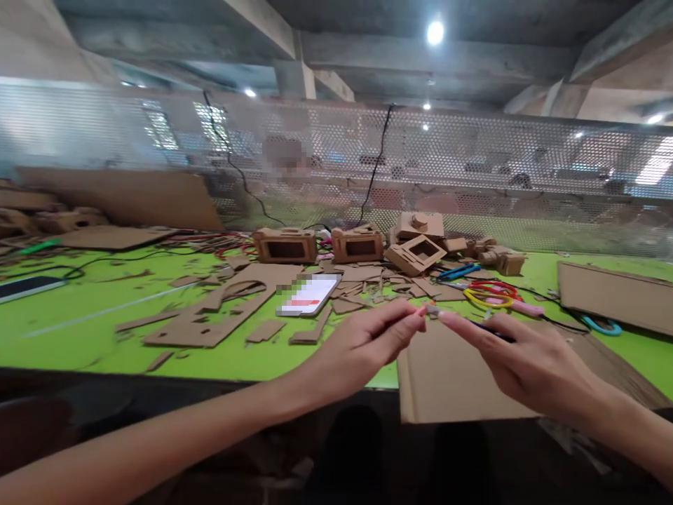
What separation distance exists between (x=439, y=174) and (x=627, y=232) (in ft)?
23.175

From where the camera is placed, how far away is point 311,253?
25.79 inches

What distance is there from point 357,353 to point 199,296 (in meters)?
0.508

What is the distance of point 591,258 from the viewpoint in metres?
0.596

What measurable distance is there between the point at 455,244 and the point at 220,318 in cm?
59.6

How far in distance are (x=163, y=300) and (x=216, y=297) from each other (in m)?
0.102

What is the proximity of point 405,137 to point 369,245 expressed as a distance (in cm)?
778.2

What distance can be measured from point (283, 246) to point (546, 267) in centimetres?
100.8

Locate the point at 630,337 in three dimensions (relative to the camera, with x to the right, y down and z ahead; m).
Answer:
(0.535, 0.214, 0.270)

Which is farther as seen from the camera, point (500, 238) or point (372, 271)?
point (500, 238)

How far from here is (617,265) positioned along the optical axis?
0.522 meters

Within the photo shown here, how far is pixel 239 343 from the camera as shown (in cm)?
41.0

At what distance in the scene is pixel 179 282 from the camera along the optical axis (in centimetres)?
65.5

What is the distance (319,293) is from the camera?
0.503 meters

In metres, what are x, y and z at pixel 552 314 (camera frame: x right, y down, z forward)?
(0.436, 0.171, 0.351)

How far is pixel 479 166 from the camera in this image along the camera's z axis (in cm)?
601.0

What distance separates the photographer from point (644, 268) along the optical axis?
0.487 m

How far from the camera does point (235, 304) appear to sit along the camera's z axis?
1.725 feet

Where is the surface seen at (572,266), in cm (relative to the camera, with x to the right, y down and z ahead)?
(76.4, 6.1, 54.3)
